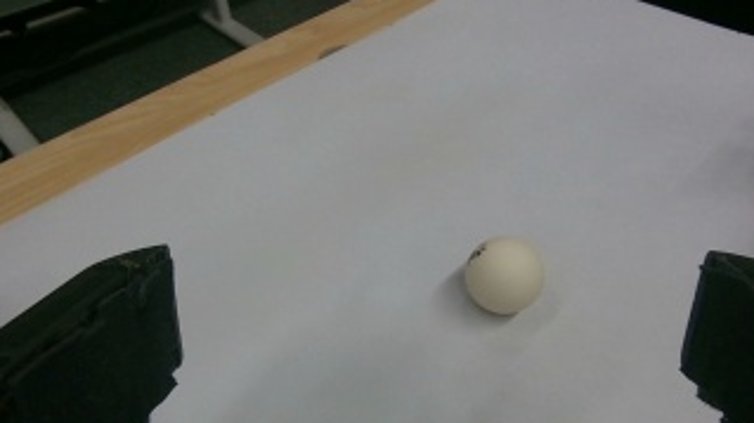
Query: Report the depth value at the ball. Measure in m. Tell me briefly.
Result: It's 0.250 meters away.
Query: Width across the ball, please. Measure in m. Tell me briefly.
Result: My estimate is 0.040 meters.
